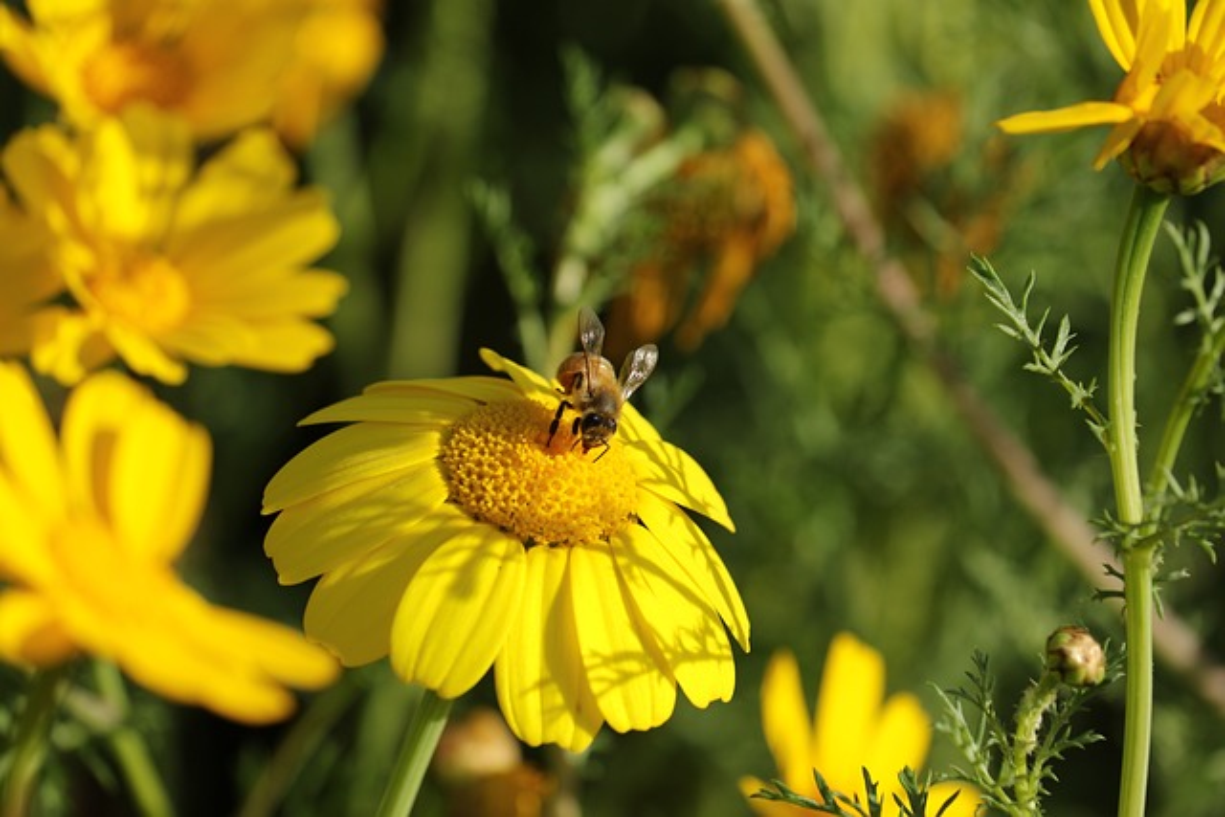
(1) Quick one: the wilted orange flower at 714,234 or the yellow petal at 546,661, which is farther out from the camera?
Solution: The wilted orange flower
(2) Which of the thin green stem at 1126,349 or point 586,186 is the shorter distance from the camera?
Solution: The thin green stem at 1126,349
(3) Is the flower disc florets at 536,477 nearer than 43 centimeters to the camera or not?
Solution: Yep
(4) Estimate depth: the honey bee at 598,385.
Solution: About 23.9 centimeters
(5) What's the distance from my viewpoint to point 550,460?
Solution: About 22.8 centimeters
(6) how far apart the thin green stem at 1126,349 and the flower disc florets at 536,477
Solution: About 5.2 centimeters
